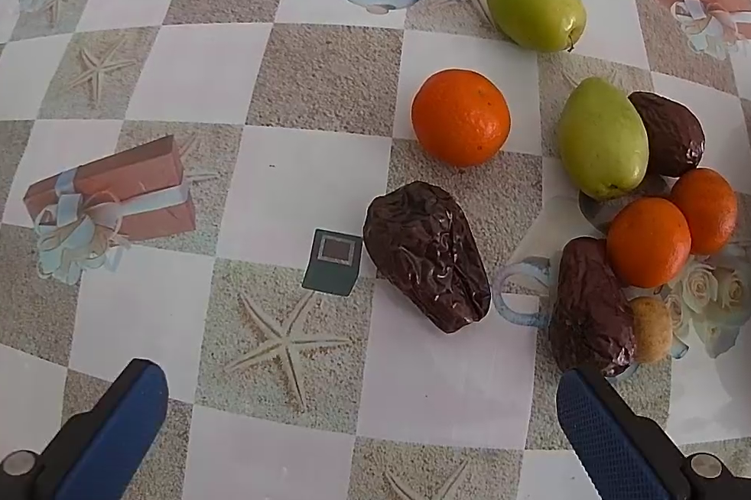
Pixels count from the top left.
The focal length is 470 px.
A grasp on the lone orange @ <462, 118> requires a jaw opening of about 38 mm.
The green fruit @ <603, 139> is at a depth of 156 mm.
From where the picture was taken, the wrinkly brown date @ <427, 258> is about 152 mm away.
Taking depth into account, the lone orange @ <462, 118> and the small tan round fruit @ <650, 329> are 105 mm apart.
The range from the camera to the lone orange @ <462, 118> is 162 mm.
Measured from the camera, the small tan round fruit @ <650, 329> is 147 mm away.
